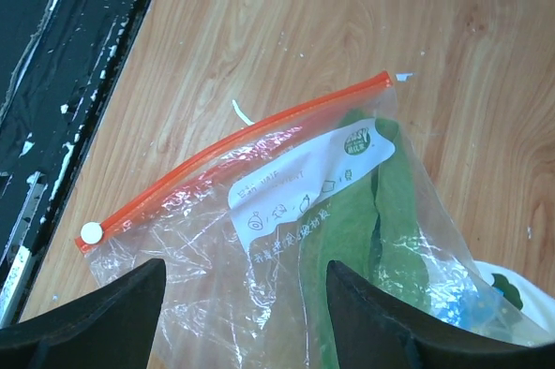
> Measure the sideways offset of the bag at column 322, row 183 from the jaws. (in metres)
Close to 0.048 metres to the right.
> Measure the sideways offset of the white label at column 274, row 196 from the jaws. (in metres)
Close to 0.016 metres to the right.
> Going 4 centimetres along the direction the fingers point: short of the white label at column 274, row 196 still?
Yes
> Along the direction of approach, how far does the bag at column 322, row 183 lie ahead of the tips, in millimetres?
Approximately 97 millimetres.
